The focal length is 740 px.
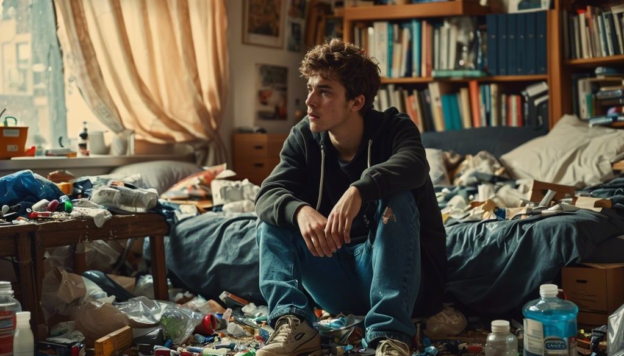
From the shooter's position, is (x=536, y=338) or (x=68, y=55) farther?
(x=68, y=55)

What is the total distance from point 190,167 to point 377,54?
4.47 ft

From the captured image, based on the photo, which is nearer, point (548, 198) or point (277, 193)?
point (277, 193)

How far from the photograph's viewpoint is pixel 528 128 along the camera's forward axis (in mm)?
3893

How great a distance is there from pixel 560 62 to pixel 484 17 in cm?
68

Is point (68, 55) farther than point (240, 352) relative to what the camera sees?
Yes

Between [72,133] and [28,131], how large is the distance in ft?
0.78

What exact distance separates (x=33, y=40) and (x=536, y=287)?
259 centimetres

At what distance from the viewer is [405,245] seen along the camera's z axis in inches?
80.9

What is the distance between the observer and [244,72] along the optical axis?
4.50m

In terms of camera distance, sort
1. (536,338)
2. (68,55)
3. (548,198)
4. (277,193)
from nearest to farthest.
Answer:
(536,338) → (277,193) → (548,198) → (68,55)

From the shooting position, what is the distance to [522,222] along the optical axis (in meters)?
2.58

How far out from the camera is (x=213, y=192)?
11.2ft

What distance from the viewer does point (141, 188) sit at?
3.15 m

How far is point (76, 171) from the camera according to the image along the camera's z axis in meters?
3.57

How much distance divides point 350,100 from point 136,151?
1942 millimetres

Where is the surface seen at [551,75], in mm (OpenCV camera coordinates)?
(1261, -537, 3852)

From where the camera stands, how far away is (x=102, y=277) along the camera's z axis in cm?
284

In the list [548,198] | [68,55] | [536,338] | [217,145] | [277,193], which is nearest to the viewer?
[536,338]

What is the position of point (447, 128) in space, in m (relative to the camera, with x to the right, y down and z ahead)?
(0.79, -0.29, 4.31)

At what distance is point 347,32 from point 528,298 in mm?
2405

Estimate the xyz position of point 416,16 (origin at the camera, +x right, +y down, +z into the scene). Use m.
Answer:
(0.61, -0.94, 4.28)

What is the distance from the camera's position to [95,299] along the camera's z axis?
2570 mm
